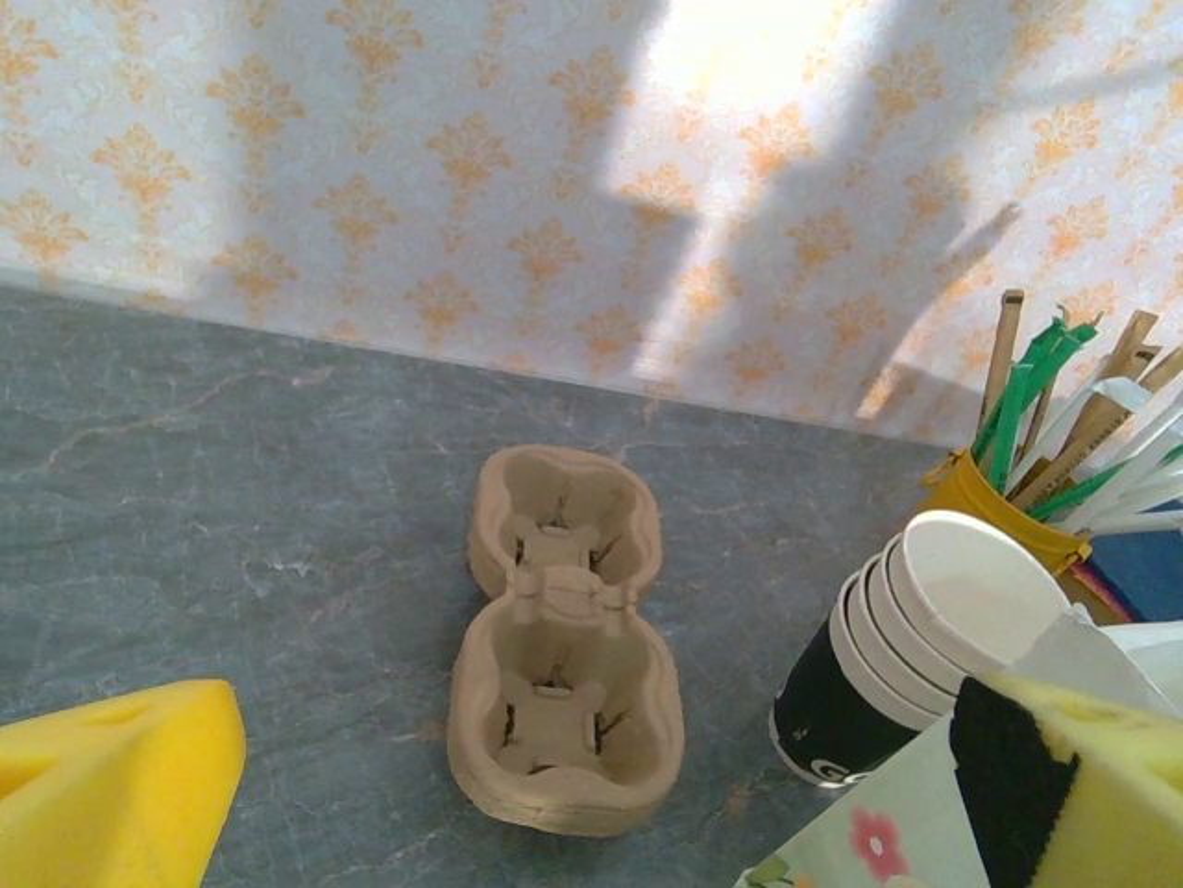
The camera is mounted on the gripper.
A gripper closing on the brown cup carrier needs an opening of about 10.0 cm.
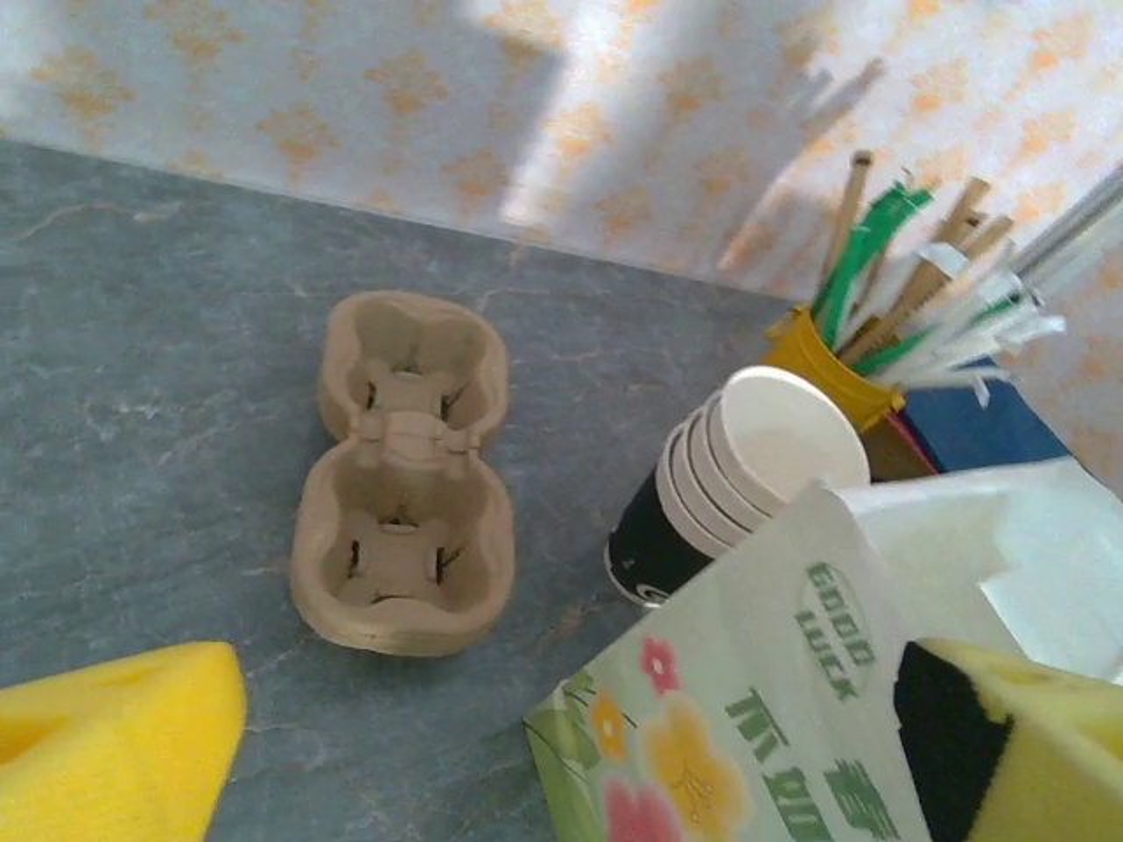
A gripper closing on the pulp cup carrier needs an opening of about 9.7 cm.
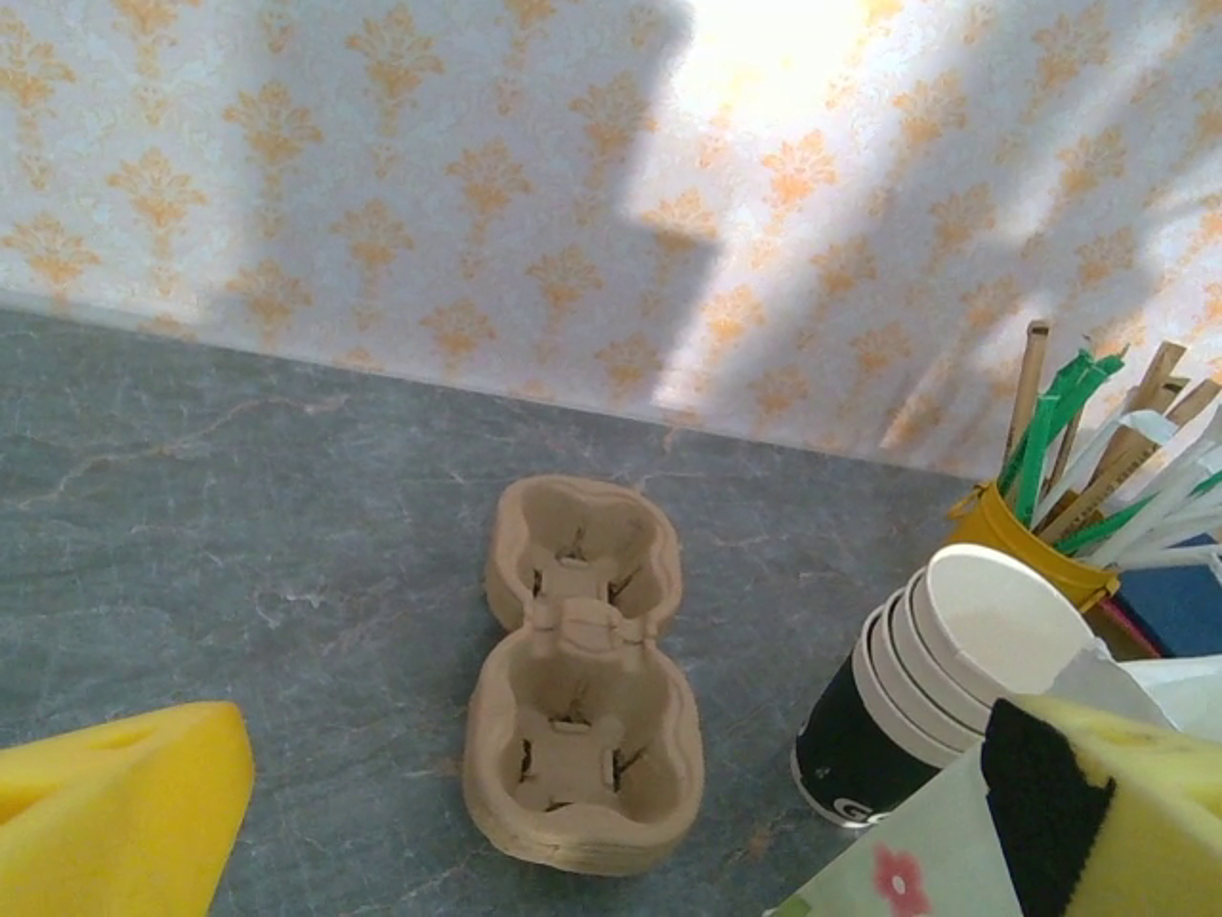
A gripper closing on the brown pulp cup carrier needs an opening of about 10.1 cm.
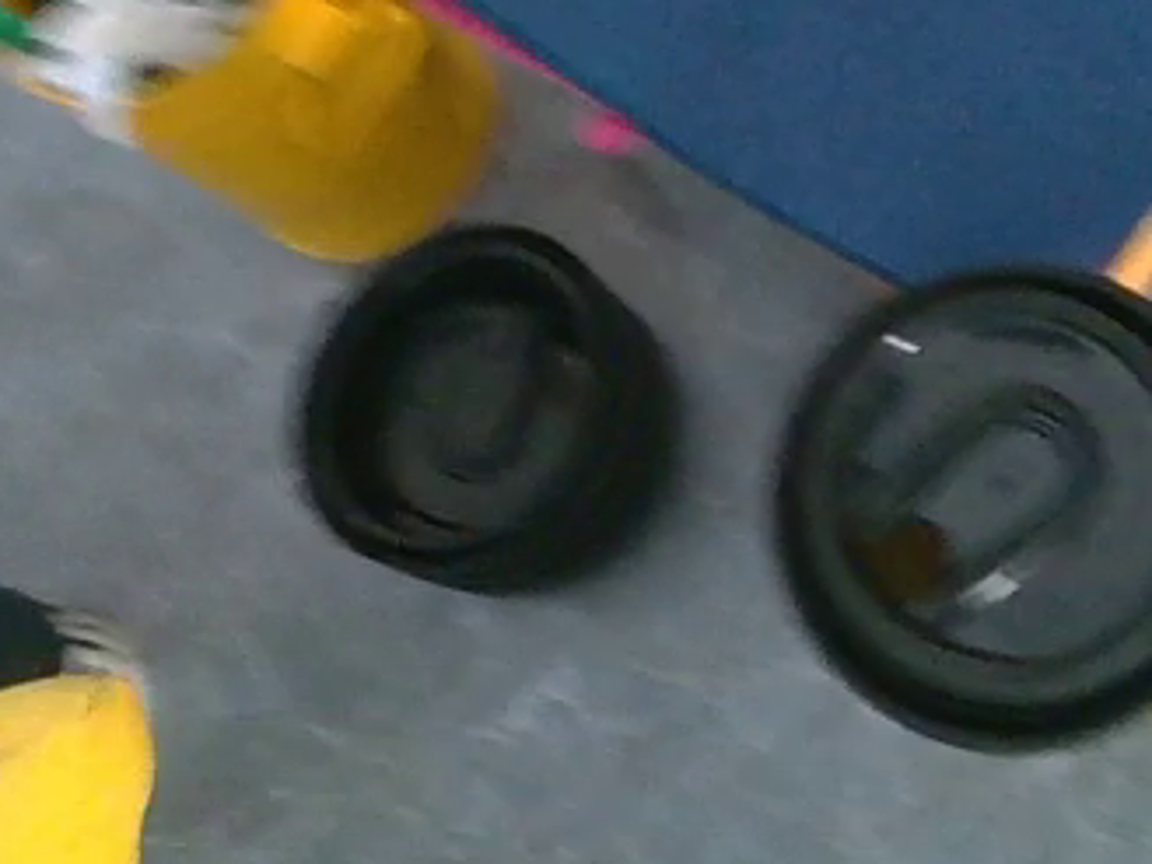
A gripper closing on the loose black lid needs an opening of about 9.6 cm.
